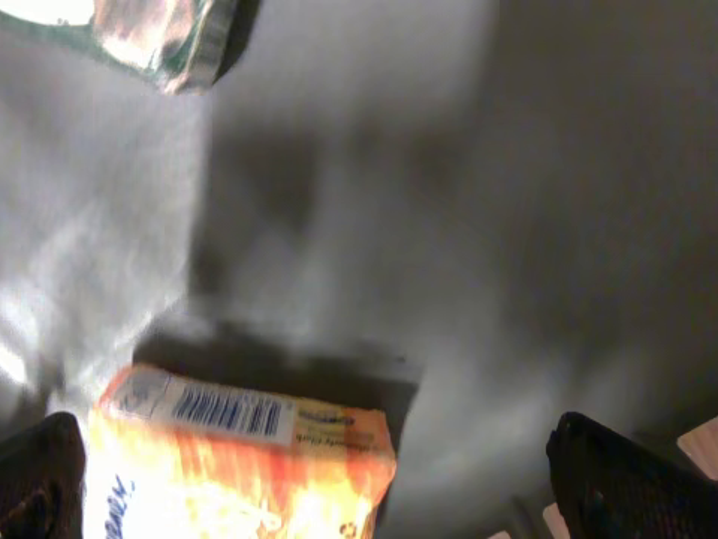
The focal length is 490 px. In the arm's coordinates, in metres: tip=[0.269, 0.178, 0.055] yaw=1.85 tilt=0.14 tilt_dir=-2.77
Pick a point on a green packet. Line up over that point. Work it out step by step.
Green packet: at (156, 38)
Where the gripper would land: (310, 354)
Offset right in the image ~ -0.028 m
Offset up in the image ~ 0.074 m
Image right, in the arm's axes = (cos(yaw), sin(yaw)) = (cos(1.85), sin(1.85)) = (-0.276, 0.961)
Image up, in the arm's axes = (-sin(yaw), cos(yaw)) = (-0.961, -0.276)
Move = offset right * image right + offset up * image up = -0.028 * (-0.276, 0.961) + 0.074 * (-0.961, -0.276) = (-0.063, -0.047) m
Goal = tip + move = (0.269, 0.178) + (-0.063, -0.047) = (0.206, 0.131) m
Distance to move = sqrt((-0.063)**2 + (-0.047)**2) = 0.079 m
Lined up before moving (within 0.02 m)? 0.079 >= 0.02, so no
